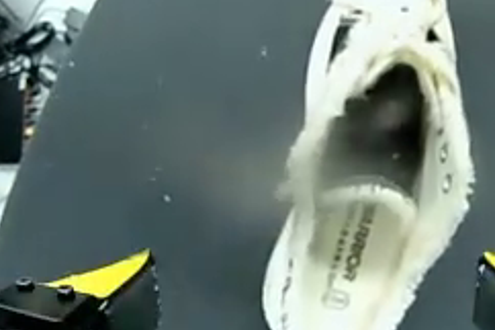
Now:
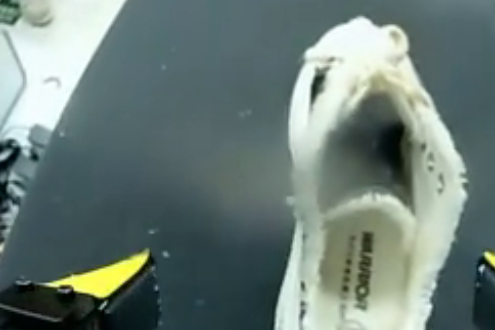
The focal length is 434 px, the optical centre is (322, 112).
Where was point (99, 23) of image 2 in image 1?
out of view
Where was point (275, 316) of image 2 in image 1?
[267, 271]
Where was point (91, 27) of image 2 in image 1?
out of view
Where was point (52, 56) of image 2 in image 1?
out of view
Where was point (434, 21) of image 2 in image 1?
out of view
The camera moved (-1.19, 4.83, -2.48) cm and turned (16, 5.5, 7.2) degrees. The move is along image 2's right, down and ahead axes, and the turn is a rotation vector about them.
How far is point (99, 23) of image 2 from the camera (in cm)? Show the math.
Same point in image 1: out of view, so can't triangulate
Depth by eye ~ 117.5 cm
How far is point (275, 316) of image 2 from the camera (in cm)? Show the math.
Same point in image 1: (267, 271)
Lens distortion: too large to triangulate
Depth by eye ~ 24.3 cm
